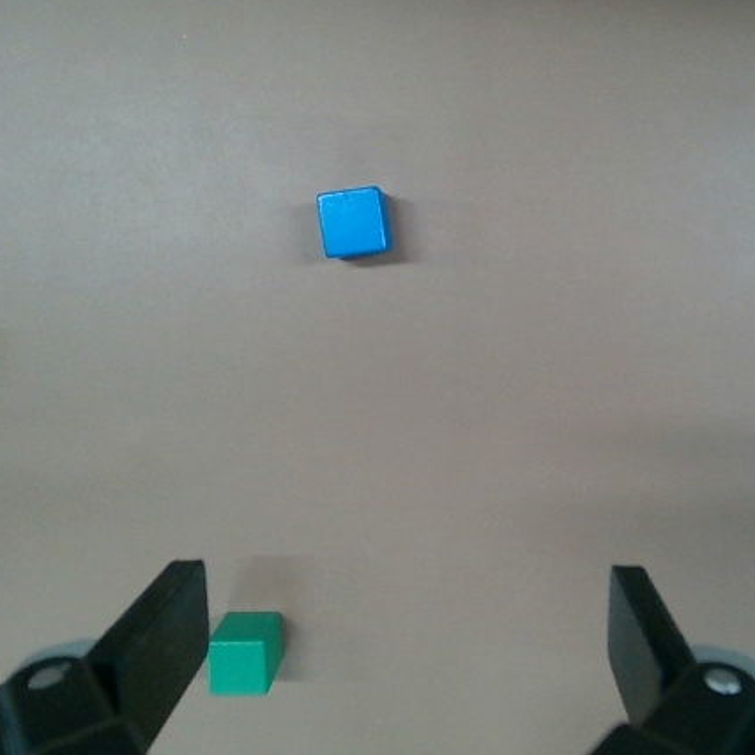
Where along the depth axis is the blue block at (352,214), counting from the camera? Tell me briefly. Around 533 mm.
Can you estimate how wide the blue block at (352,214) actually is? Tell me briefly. Approximately 52 mm.
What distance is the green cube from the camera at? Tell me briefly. 564 mm or so.
